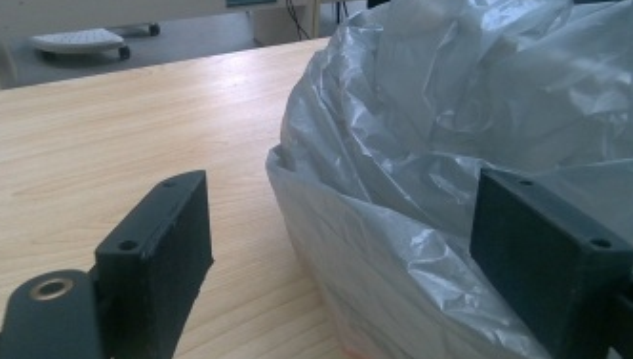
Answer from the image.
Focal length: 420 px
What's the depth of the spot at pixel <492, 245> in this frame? approx. 9.5 cm
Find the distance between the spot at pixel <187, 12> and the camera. approx. 139.0 cm
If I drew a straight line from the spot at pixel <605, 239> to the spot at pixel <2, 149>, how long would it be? approx. 38.5 cm
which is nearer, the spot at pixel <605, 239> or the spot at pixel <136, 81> the spot at pixel <605, 239>
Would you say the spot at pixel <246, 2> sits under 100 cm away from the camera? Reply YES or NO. NO
